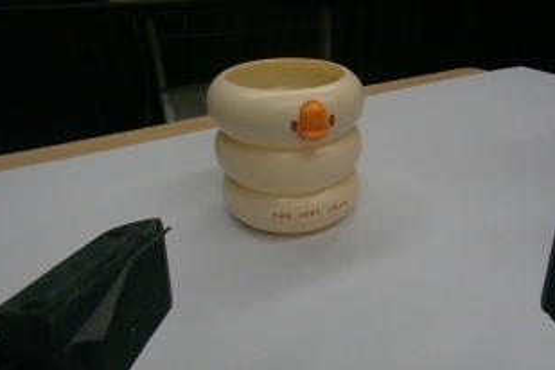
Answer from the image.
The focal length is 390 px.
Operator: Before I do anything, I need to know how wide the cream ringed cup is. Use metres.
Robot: 0.10m.
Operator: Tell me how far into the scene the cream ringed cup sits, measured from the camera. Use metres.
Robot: 0.23m.
